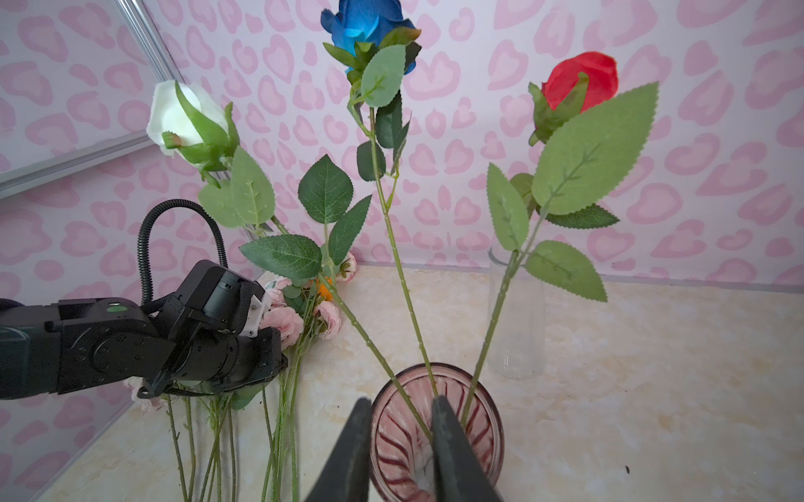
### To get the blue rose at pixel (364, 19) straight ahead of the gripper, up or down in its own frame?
Up

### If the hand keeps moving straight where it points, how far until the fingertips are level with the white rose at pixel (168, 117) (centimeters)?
14.2 cm

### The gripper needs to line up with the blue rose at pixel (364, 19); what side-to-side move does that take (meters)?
Left 0.022 m

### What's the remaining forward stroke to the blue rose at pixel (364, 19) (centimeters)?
18.7 cm

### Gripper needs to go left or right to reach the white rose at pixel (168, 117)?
Left

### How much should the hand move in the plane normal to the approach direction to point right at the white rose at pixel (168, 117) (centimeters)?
Left 14.9 cm and up 7.9 cm

